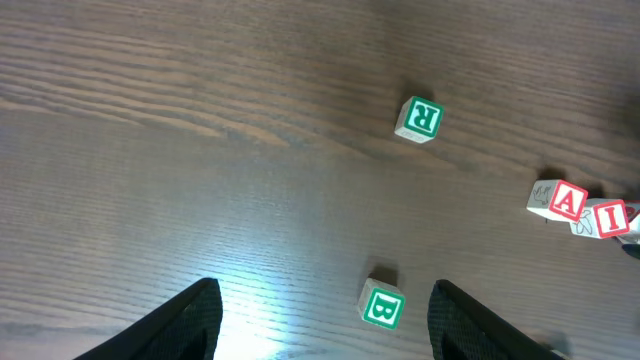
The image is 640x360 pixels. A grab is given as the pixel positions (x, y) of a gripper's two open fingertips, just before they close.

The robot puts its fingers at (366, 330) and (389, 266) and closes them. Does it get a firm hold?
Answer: Yes

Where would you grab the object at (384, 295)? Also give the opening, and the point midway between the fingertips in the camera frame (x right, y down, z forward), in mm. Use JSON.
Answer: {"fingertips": [[351, 289], [405, 307]], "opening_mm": 53, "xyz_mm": [50, 107, 294]}

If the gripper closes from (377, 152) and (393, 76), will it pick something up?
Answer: No

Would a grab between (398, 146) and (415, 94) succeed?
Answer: Yes

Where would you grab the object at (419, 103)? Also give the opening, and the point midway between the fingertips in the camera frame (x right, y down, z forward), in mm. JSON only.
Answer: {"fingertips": [[387, 112], [439, 133]], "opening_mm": 53, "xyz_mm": [85, -53, 301]}

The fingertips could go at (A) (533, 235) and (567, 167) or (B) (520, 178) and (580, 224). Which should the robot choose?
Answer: A

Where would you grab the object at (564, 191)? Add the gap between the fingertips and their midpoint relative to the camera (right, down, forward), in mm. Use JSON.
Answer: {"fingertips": [[516, 228], [582, 177]], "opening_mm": 83, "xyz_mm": [215, 21, 305]}

